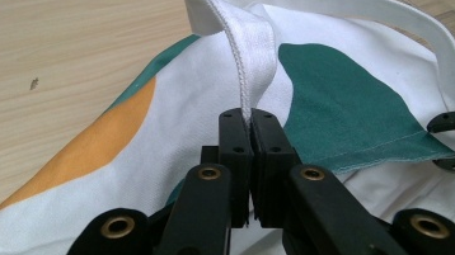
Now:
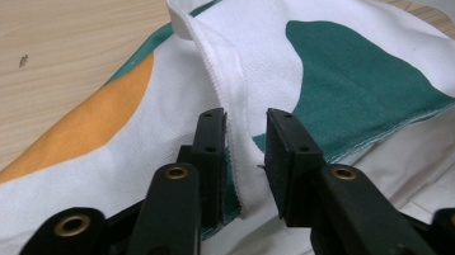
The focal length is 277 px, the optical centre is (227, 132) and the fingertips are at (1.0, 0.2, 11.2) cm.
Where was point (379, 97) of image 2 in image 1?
[361, 119]
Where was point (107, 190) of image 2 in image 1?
[110, 205]
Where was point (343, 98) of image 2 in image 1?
[328, 119]
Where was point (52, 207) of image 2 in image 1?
[61, 223]
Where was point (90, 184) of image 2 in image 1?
[95, 200]
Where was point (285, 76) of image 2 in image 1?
[276, 97]
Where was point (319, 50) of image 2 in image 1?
[309, 72]
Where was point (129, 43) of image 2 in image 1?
[133, 64]
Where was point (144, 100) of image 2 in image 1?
[146, 120]
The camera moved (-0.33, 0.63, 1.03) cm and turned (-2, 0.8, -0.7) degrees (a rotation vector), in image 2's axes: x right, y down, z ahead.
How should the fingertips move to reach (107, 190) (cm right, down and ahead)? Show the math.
Same point in image 1: (110, 205)
Lens distortion: small
Without the rotation = (110, 205) rotated by (2, -0.8, 0.7) degrees = (106, 194)
Disparity in y = 194 − 190 = 4 px, too small to triangulate
Depth by eye ≈ 16.0 cm
Right of the camera = (x − centre x) × depth / focal length = (107 − 227) × 16.0 / 277 = -6.9 cm
Down from the camera = (y − centre y) × depth / focal length = (190 − 132) × 16.0 / 277 = 3.4 cm
Offset = (right, down, depth) − fingertips = (-6.9, 3.4, 16.0) − (1.0, 0.2, 11.2) = (-7.9, 3.2, 4.8) cm
Between the fingers? no
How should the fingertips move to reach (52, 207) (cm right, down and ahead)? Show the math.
Same point in image 1: (61, 223)
Lens distortion: small
Without the rotation = (61, 223) rotated by (2, -0.8, 0.7) degrees = (56, 211)
Disparity in x = 56 − 52 = 4 px, too small to triangulate
Depth by eye ≈ 14.9 cm
Right of the camera = (x − centre x) × depth / focal length = (52 − 227) × 14.9 / 277 = -9.4 cm
Down from the camera = (y − centre y) × depth / focal length = (207 − 132) × 14.9 / 277 = 4.0 cm
Offset = (right, down, depth) − fingertips = (-9.4, 4.0, 14.9) − (1.0, 0.2, 11.2) = (-10.4, 3.8, 3.7) cm
Between the fingers? no
